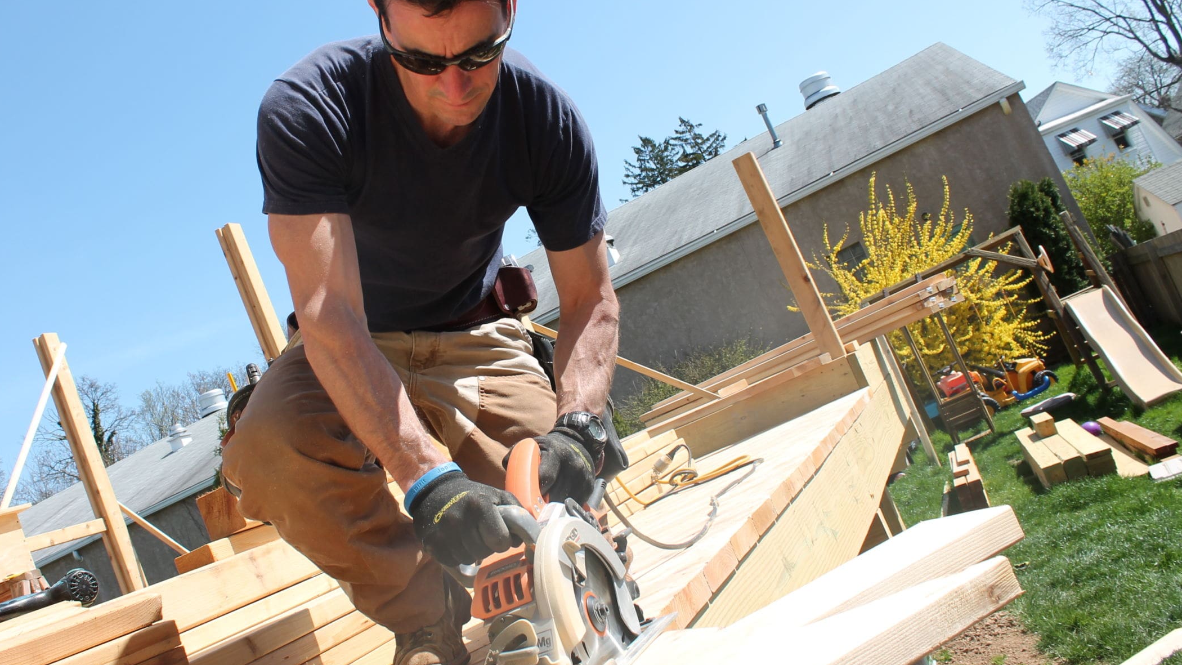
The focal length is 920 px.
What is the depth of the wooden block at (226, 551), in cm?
332.0
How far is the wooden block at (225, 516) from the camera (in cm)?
372.5
